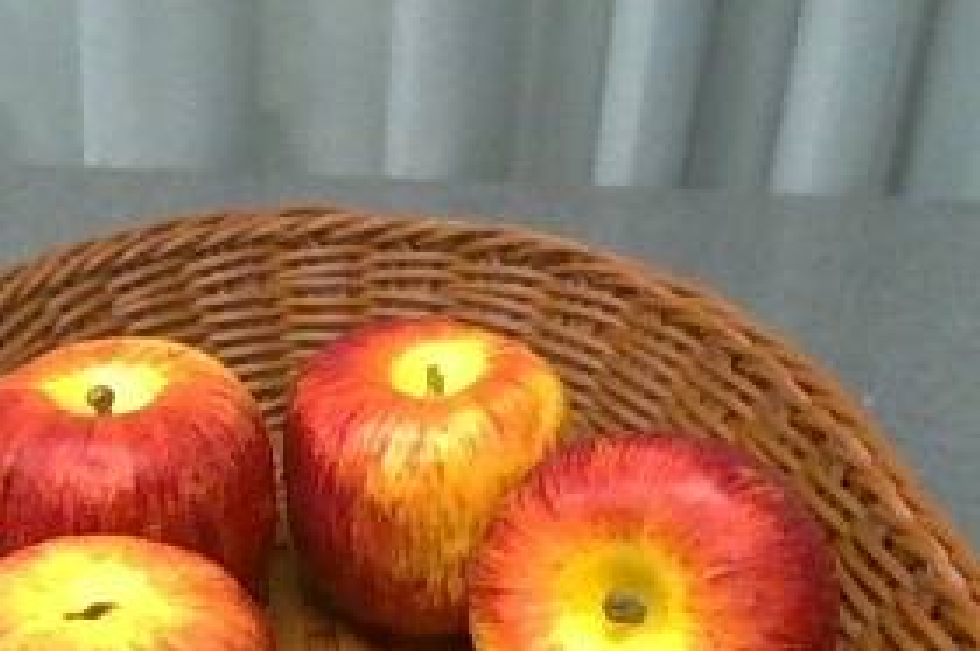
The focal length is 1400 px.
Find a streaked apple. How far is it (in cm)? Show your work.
Location: (652, 582)
Endpoints: (470, 607), (838, 607)
Span in pixels = 838 − 470 = 368 px
Actual span ≈ 6.9 cm
Depth = focal length × actual span ÷ span in pixels = 1400 × 6.9 ÷ 368 = 26.2 cm
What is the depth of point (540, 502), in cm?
27.0
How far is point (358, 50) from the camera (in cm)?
66.2
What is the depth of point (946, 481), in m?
0.432
